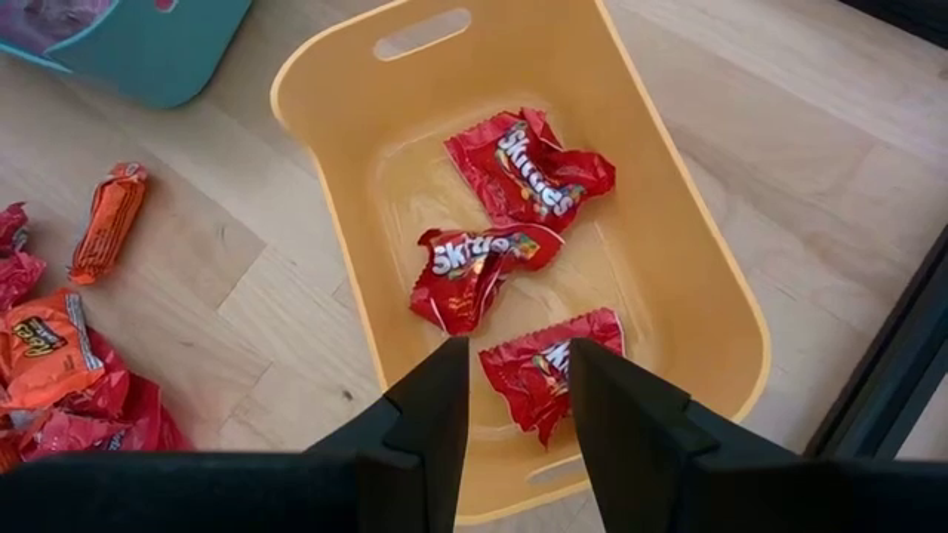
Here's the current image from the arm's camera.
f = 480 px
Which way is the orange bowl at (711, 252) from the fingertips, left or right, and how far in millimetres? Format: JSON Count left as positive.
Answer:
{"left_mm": -73}
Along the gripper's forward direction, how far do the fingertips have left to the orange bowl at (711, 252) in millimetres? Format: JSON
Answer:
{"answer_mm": 66}
